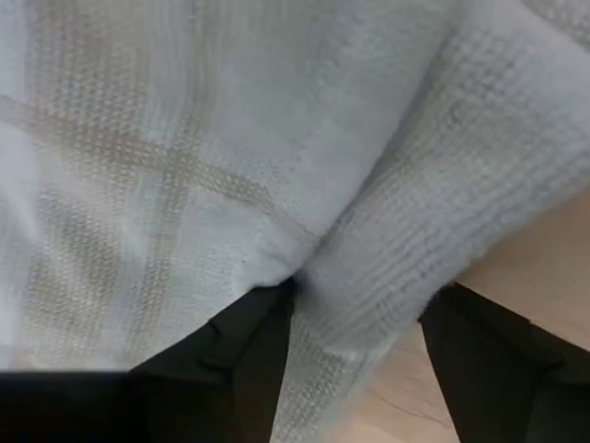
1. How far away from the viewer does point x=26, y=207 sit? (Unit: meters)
0.111 metres
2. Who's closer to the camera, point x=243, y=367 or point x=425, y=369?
point x=243, y=367
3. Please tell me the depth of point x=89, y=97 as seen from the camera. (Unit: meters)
0.093 metres
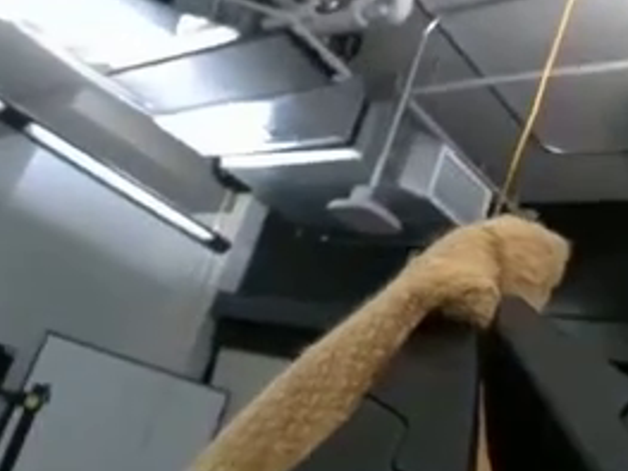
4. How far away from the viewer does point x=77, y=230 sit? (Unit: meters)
4.106 metres
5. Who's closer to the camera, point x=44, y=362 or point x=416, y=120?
point x=416, y=120
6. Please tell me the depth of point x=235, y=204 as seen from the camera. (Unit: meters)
4.534 metres
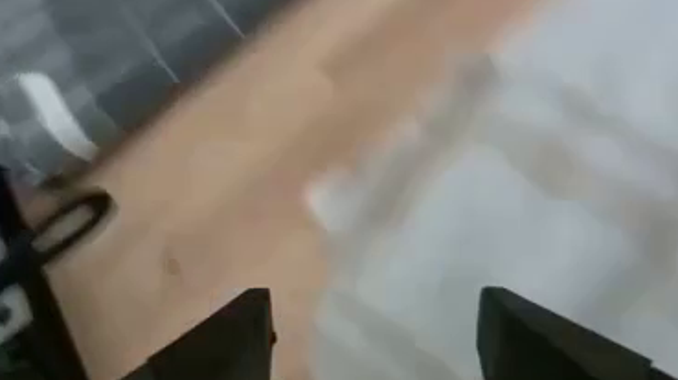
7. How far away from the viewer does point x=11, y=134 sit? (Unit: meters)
0.258 metres
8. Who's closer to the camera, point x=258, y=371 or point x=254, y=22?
point x=258, y=371
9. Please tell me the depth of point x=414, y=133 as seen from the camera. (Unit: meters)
0.238 metres
